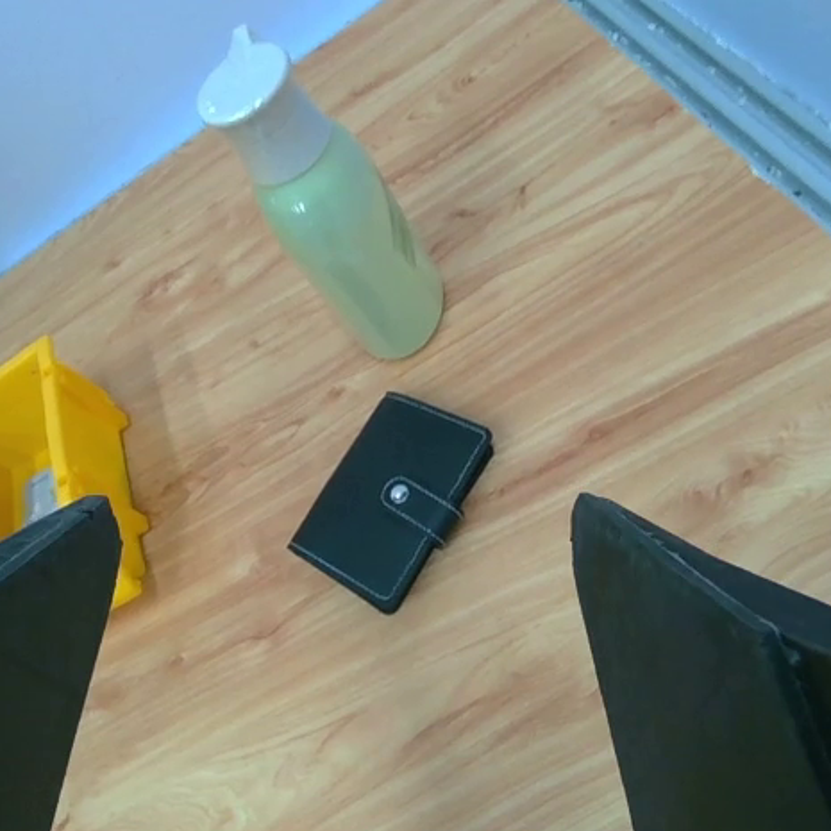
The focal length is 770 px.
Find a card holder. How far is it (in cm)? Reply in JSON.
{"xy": [385, 513], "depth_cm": 39.5}
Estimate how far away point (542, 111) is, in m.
0.501
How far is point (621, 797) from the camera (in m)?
0.311
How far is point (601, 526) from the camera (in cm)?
13.0
